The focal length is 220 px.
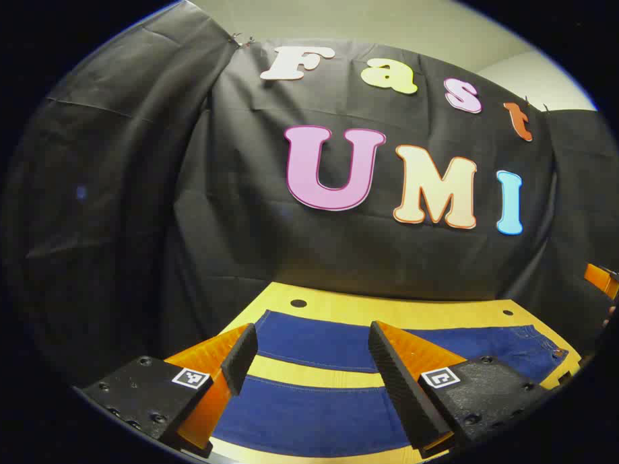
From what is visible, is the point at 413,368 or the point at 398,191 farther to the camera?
the point at 398,191

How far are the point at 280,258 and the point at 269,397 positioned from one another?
495mm

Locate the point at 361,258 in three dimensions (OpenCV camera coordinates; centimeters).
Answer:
(15.6, 9.0, 63.2)

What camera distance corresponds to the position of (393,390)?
71 mm

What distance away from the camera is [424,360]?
7.7 cm

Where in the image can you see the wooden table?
(396,312)

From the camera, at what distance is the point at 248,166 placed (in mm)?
621

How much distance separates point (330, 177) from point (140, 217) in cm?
63.9

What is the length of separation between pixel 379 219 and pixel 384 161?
0.643 ft

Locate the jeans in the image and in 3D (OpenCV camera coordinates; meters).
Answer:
[314,347], at (0.009, 0.240, 0.344)

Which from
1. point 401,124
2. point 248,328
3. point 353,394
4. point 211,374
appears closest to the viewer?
point 211,374

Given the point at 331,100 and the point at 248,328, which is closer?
the point at 248,328

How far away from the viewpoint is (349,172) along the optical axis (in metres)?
0.596

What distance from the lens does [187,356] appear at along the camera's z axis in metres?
0.079

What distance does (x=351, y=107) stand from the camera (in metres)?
0.562

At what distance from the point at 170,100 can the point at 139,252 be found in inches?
23.72

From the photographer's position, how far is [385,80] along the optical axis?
529 millimetres

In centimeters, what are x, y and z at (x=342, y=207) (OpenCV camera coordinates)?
(9.5, -8.0, 61.1)

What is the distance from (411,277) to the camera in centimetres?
62.2
